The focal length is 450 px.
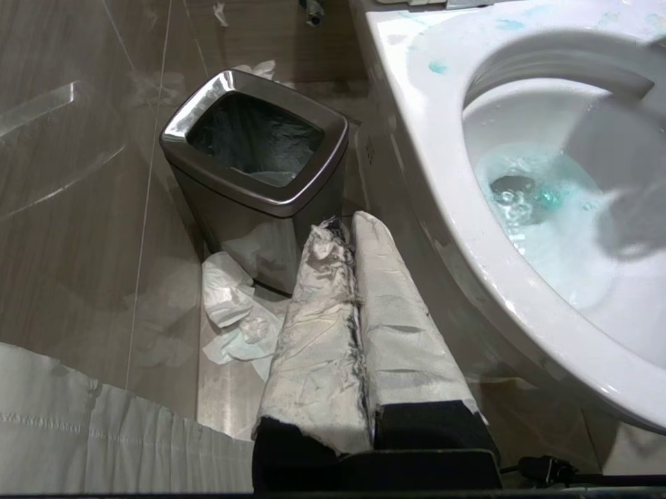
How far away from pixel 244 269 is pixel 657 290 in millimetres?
625

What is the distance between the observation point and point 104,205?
1.532 feet

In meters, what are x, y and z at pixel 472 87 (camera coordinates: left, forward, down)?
(-0.157, 0.522, -0.184)

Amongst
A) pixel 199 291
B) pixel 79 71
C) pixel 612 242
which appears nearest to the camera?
pixel 79 71

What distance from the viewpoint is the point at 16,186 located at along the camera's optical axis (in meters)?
0.32

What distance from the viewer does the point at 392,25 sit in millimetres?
538

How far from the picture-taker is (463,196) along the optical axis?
1.408ft

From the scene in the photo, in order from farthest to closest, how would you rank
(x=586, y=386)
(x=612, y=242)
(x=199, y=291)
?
(x=199, y=291), (x=612, y=242), (x=586, y=386)

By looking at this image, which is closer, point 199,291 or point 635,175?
point 635,175

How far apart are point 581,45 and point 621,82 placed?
0.07 metres

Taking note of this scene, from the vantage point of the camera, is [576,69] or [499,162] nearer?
[576,69]

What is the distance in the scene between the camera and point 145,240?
0.58 m

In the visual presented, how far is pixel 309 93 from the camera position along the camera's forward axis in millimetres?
1111

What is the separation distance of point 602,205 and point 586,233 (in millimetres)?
43

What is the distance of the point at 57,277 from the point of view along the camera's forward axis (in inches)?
14.34

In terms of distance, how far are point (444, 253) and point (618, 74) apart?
0.35m

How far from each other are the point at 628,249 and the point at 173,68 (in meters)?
0.76

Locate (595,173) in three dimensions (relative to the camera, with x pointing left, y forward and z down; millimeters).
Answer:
(-348, 620, -101)

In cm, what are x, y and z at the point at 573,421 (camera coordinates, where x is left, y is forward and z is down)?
(-38.6, 74.4, 27.7)

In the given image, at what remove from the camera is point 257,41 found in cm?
101.5

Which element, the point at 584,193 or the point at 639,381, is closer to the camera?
the point at 639,381

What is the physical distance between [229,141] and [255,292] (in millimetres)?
289

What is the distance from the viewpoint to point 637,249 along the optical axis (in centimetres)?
55.7
